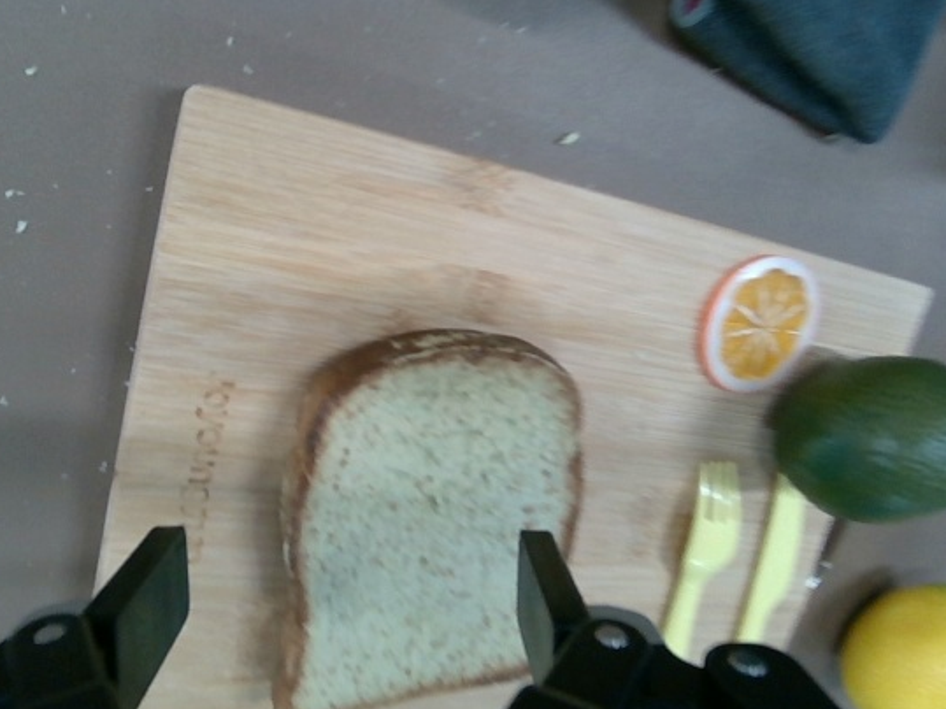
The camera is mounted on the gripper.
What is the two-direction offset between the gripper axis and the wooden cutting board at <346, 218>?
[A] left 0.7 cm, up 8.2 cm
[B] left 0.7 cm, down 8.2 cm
[A] left 0.7 cm, up 8.2 cm
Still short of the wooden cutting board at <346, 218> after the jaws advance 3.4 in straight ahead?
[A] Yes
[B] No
[B] No
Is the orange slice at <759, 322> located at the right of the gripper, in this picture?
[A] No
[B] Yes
[B] Yes
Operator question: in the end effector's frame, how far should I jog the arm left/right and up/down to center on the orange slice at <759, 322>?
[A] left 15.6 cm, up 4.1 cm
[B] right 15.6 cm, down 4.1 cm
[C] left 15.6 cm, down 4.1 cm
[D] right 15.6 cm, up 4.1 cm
[D] right 15.6 cm, up 4.1 cm
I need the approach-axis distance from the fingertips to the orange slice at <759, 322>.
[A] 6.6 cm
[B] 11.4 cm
[B] 11.4 cm
